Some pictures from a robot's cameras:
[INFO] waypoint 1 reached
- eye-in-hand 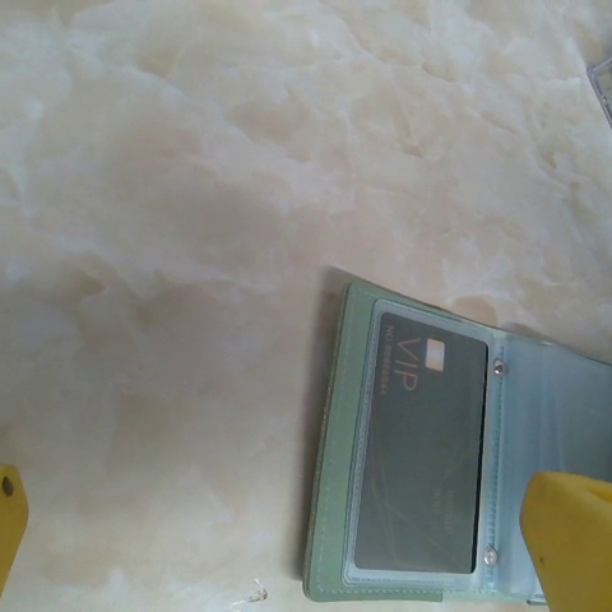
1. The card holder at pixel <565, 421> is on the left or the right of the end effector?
Right.
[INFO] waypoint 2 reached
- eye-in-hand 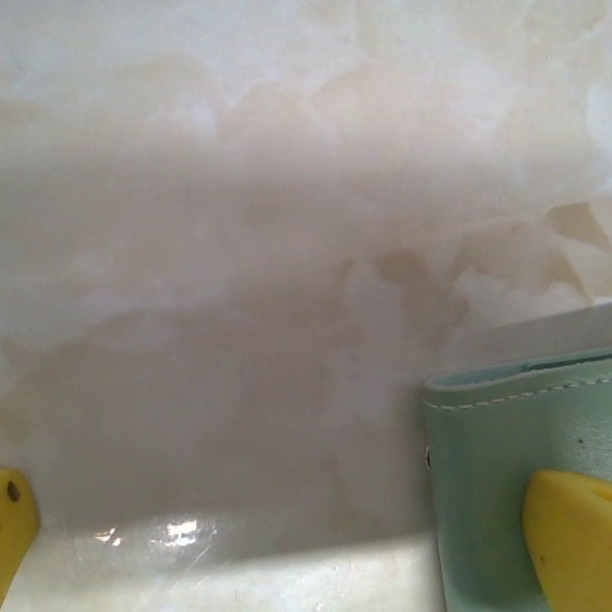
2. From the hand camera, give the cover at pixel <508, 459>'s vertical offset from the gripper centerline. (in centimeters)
0.7 centimeters up.
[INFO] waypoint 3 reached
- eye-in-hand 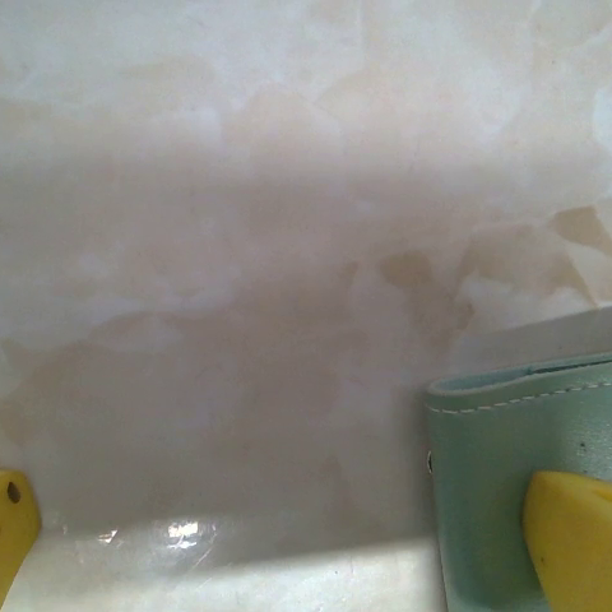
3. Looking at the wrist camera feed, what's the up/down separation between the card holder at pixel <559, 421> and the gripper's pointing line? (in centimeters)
1.4 centimeters up.
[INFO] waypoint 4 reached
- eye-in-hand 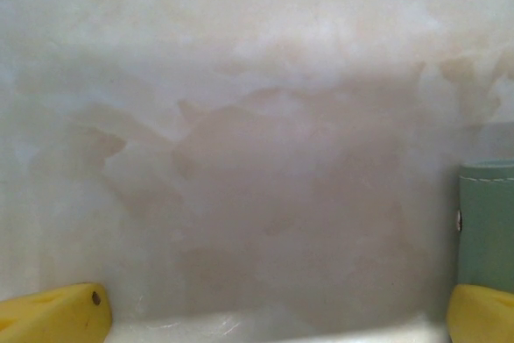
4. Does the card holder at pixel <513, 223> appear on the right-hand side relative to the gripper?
Yes.
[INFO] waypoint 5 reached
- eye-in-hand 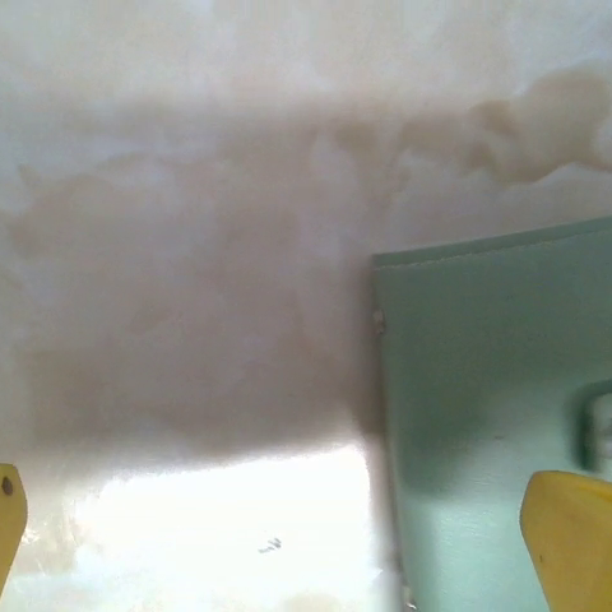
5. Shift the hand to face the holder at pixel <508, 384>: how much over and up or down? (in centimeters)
5.4 centimeters to the right, 0.6 centimeters up.
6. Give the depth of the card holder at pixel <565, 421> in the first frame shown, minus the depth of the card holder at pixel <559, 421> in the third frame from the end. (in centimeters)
11.9 centimeters.
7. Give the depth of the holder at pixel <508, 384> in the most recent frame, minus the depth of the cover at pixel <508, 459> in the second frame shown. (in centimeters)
2.4 centimeters.
